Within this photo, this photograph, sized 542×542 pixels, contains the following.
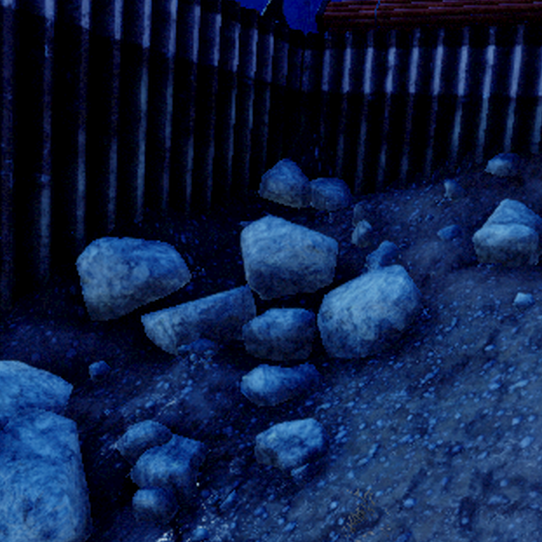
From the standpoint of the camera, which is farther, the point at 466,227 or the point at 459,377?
the point at 466,227

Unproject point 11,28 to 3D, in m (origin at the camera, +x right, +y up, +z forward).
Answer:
(-3.03, 2.94, 7.22)

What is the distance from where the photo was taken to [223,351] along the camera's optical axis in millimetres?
6997

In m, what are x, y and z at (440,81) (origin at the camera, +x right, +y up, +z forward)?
(3.22, 3.64, 10.01)

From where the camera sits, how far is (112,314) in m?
7.94

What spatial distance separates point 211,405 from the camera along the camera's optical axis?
6.26 m

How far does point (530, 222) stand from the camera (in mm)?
7107

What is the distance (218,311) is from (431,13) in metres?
7.18

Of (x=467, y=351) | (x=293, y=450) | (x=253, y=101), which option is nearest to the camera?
(x=293, y=450)

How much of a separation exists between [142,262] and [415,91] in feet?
20.1

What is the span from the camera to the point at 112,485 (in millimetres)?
5626

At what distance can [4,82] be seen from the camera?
7288mm

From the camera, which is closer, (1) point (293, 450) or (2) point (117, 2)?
(1) point (293, 450)

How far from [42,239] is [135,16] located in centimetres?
352

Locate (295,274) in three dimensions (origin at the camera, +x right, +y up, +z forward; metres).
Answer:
(0.41, -0.03, 8.23)

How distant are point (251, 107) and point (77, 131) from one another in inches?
144

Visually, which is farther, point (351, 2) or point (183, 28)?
point (351, 2)

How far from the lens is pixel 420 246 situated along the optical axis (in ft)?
27.2

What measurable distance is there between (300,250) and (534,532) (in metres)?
5.24

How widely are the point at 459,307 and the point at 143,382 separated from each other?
3813 millimetres

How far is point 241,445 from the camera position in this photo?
5749mm

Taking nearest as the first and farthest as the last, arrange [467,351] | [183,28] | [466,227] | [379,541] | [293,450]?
[379,541] < [293,450] < [467,351] < [466,227] < [183,28]

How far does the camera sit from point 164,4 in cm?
889
